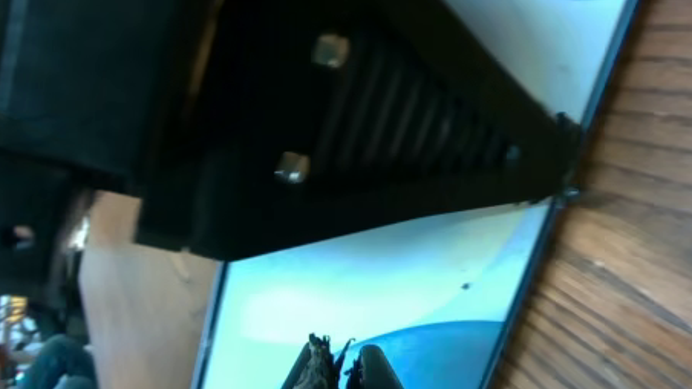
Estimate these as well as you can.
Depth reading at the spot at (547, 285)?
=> 13.2 cm
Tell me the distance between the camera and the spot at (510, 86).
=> 9.3 cm
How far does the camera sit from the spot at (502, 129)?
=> 9.5 cm
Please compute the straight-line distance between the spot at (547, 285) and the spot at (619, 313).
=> 1.9 cm
